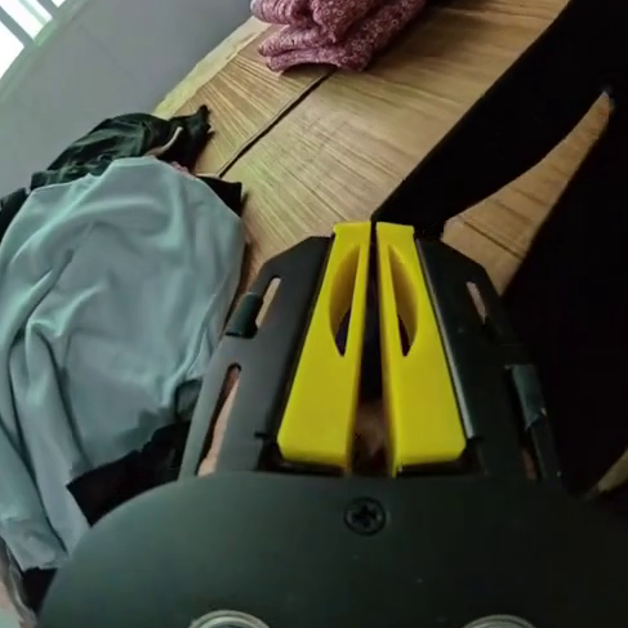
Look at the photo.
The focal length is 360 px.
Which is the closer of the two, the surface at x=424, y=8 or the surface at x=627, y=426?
the surface at x=627, y=426
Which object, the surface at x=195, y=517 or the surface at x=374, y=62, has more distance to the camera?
the surface at x=374, y=62
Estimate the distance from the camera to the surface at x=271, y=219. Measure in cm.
~58.9 centimeters
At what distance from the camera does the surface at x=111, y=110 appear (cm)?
~179.5 centimeters
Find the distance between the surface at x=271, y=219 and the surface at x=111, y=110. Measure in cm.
~196.0 centimeters
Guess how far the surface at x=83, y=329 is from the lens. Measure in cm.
~50.0 centimeters
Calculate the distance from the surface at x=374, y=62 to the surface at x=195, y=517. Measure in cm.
~77.5 centimeters
